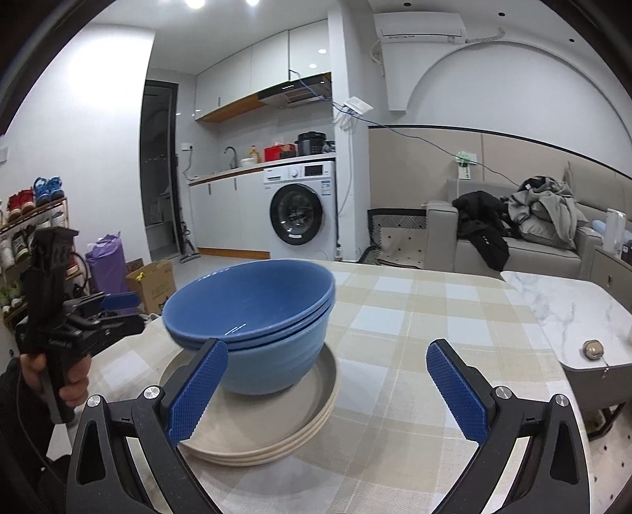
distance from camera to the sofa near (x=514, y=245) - 1.24m.
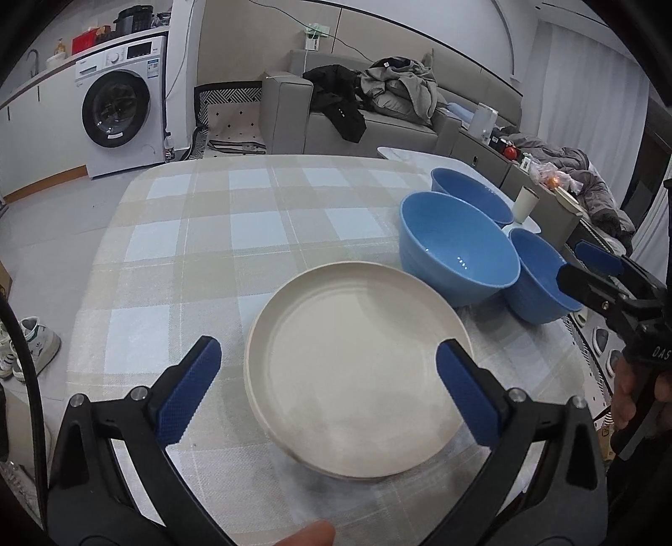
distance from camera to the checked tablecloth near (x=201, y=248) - 0.35m.
